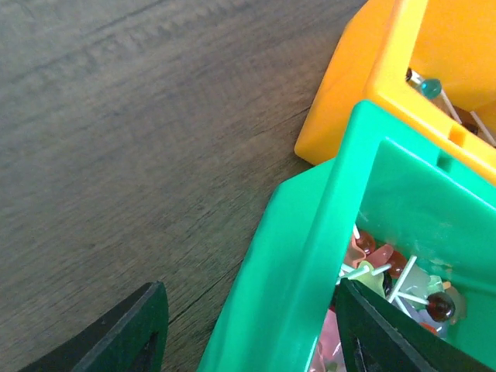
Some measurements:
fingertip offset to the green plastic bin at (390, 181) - right by 52 mm, up by 26 mm, forward by 33 mm
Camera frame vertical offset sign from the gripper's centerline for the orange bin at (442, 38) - up
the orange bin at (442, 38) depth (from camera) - 172 mm
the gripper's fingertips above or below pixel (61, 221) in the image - below
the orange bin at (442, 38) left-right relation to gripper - right
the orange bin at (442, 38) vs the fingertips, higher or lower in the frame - higher
